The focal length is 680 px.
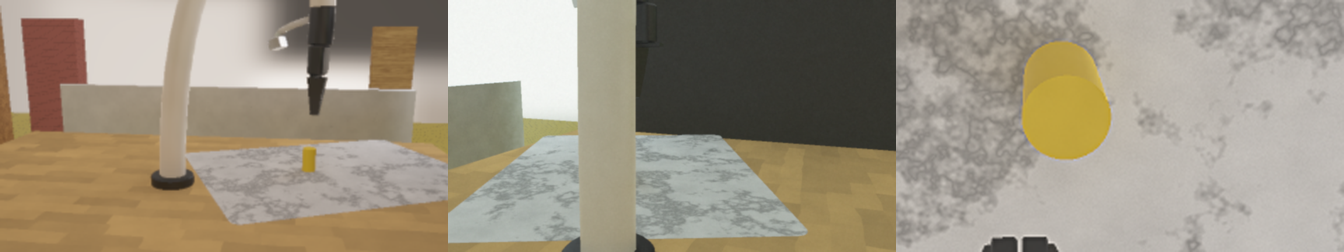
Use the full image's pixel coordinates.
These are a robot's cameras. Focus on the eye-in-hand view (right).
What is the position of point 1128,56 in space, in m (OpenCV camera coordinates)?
(0.003, -0.028, 0.280)

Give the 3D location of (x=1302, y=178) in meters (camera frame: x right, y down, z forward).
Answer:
(0.077, 0.022, 0.308)

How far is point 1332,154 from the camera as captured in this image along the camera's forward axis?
306mm

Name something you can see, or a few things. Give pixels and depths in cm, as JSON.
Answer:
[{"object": "cylinder", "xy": [1064, 102], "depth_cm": 22.8}]

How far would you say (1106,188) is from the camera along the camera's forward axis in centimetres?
29.9

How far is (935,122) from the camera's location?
0.28m

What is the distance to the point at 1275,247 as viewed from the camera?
318 mm

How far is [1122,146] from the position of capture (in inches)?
11.54

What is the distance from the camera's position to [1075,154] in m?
0.23

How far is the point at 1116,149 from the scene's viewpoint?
293 millimetres

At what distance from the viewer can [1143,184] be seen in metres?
0.30
